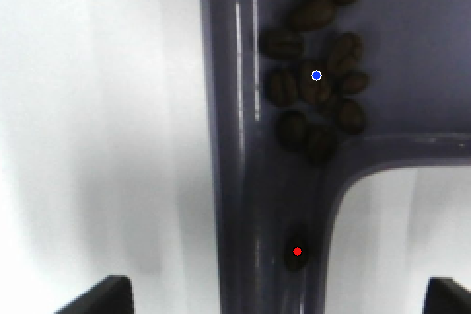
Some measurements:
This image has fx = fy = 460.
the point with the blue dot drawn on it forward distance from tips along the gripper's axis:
5.2cm.
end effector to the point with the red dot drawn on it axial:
5.2cm.
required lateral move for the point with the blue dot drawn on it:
Right.
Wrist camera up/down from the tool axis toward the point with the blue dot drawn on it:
Up.
